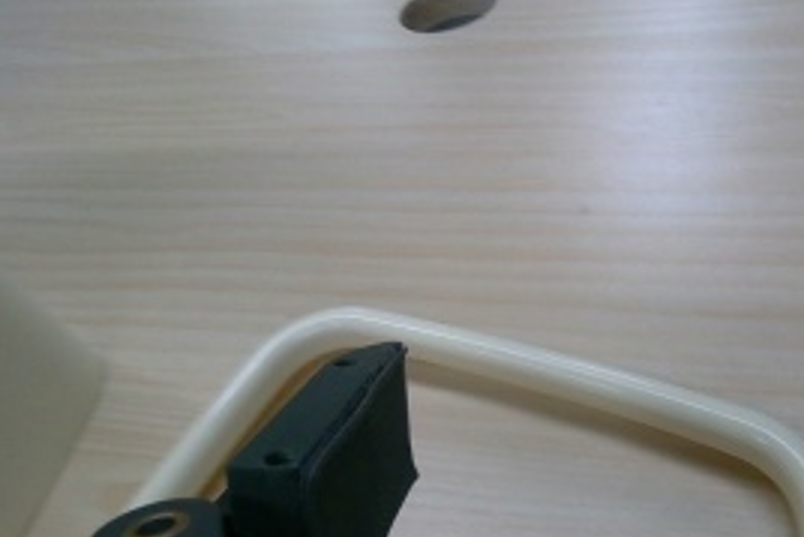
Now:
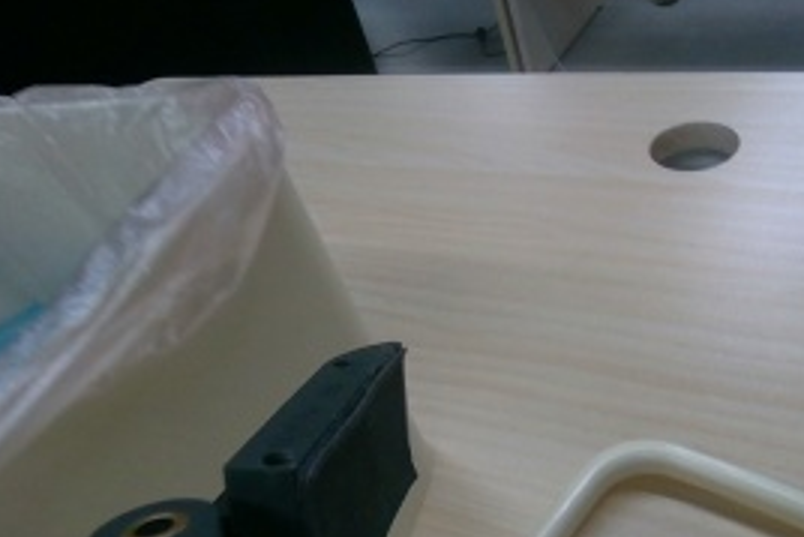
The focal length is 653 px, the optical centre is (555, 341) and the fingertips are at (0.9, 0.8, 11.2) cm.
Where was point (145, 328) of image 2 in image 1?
out of view
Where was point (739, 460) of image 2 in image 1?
[453, 319]
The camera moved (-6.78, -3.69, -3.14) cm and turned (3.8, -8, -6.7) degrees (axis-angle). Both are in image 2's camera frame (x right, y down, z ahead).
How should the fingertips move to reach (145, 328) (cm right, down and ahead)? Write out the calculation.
In image 1: out of view, so can't triangulate
Depth by eye ~ 12.1 cm
Right of the camera = (x - centre x) * depth / focal length = (145 - 555) * 12.1 / 653 = -7.6 cm
Down from the camera = (y - centre y) * depth / focal length = (328 - 341) * 12.1 / 653 = -0.2 cm
Offset = (right, down, depth) - fingertips = (-7.6, -0.2, 12.1) - (0.9, 0.8, 11.2) = (-8.5, -1.0, 0.9) cm
Would the fingertips close on that exact spot? no
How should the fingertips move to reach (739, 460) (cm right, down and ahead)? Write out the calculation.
In image 1: (453, 319)
Lens distortion: small
Corrected for the turn = (453, 319) rotated by (-3.8, 8, 6.7) degrees = (546, 356)
Shift in x = 546 - 739 = -193 px
Pixels from centre = 546 - 555 = -9 px
Depth = (focal length * move right - pixels from centre * move ahead) / shift = (653 * (-6.78) - (-9) * (-3.14)) / (-193) = (-4427.34 - 28.26) / (-193) = -4455.6 / (-193) = 23.1 cm
Right of the camera = (x - centre x) * depth / focal length = (739 - 555) * 23.1 / 653 = 6.5 cm
Down from the camera = (y - centre y) * depth / focal length = (460 - 341) * 23.1 / 653 = 4.2 cm
Offset = (right, down, depth) - fingertips = (6.5, 4.2, 23.1) - (0.9, 0.8, 11.2) = (5.6, 3.4, 11.9) cm
Would the fingertips close on that exact spot? no
